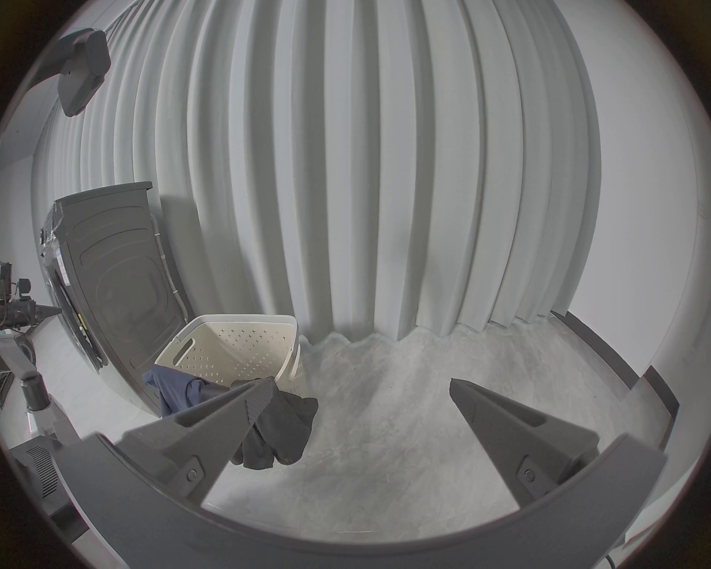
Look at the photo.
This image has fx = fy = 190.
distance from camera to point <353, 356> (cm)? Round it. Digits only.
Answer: 86
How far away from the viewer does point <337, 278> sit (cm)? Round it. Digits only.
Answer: 82
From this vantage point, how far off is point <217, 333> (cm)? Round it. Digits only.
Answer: 56
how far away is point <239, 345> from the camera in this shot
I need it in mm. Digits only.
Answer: 583
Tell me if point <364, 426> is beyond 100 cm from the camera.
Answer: no
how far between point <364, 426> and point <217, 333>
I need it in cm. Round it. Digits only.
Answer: 58
